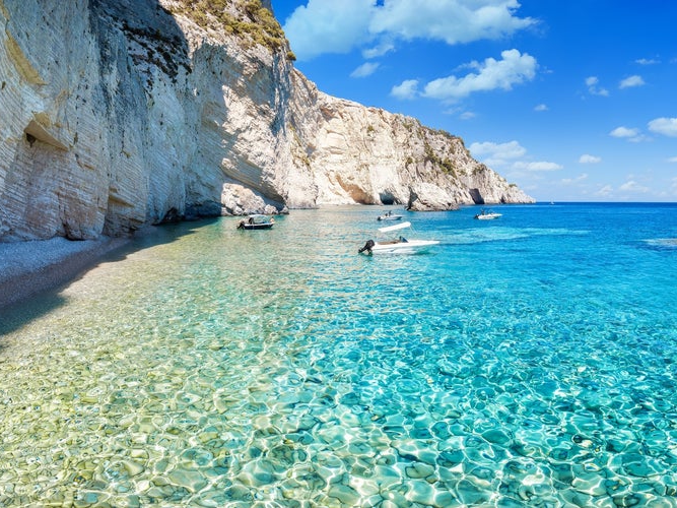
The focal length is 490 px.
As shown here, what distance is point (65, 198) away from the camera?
20.5m

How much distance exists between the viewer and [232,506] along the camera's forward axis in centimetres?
459

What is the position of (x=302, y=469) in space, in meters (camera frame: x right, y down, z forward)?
(-0.35, 2.24, 5.14)

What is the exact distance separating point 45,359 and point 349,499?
6100 mm

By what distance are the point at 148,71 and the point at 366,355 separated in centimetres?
2714

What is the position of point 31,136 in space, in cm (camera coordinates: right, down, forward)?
(-1088, -419, 1856)

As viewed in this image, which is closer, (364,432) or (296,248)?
(364,432)

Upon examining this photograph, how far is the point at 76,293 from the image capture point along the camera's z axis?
517 inches

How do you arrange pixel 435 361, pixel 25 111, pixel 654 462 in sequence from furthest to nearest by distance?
pixel 25 111 > pixel 435 361 > pixel 654 462

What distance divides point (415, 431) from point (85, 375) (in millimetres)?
5026

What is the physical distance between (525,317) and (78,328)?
9.46 metres

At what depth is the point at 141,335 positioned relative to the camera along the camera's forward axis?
9.60 metres

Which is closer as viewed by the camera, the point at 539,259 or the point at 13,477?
the point at 13,477

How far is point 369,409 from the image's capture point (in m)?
6.50

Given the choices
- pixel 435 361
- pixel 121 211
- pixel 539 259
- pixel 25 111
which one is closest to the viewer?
pixel 435 361

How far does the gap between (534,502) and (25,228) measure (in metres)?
19.5

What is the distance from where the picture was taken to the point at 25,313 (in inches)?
436

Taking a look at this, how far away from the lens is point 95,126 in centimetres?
2150

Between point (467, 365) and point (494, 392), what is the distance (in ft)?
3.74

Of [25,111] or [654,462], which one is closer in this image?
[654,462]

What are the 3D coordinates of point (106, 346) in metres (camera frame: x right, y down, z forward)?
(-4.02, 1.63, 8.94)

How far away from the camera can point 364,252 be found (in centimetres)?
2216

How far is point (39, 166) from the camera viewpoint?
746 inches
